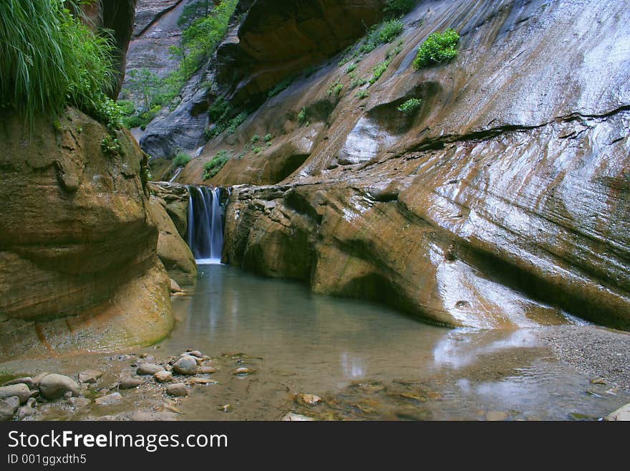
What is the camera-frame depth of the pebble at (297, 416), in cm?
247.5
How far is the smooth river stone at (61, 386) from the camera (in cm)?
266.6
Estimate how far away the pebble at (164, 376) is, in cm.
303.1
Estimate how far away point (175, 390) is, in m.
2.80
